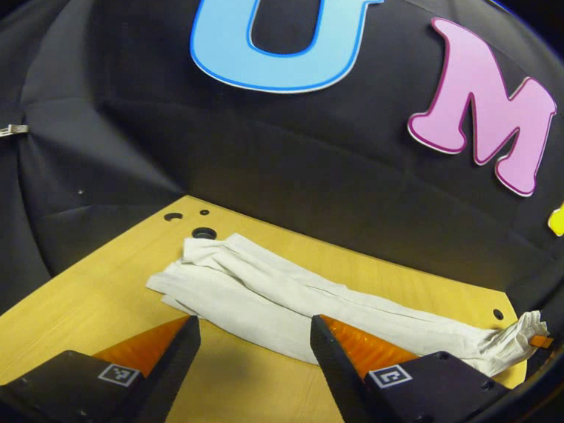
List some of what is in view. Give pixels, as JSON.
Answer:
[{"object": "metal clip", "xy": [10, 130]}, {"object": "wooden table", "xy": [244, 403]}]

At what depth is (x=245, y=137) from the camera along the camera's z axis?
41.5 centimetres

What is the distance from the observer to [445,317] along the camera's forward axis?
1.196 feet

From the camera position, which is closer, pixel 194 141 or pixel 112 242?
pixel 112 242

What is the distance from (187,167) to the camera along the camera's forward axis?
50.3 centimetres

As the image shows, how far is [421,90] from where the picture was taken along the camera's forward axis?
279 millimetres

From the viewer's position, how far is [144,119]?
1.393ft

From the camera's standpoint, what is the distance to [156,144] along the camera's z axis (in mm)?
471

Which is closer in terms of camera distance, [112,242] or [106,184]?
[112,242]

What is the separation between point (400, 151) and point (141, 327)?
489 millimetres

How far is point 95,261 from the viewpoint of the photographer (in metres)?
0.30

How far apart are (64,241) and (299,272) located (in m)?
0.65

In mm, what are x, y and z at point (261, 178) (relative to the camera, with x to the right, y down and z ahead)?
(-41, -75, 473)

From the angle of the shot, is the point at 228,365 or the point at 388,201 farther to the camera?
the point at 388,201

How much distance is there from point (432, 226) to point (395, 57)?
0.37 metres

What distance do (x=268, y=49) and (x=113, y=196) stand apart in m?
0.56

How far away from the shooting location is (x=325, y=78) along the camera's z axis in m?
0.31

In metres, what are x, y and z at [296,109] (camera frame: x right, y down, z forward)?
(0.028, -0.190, 0.356)
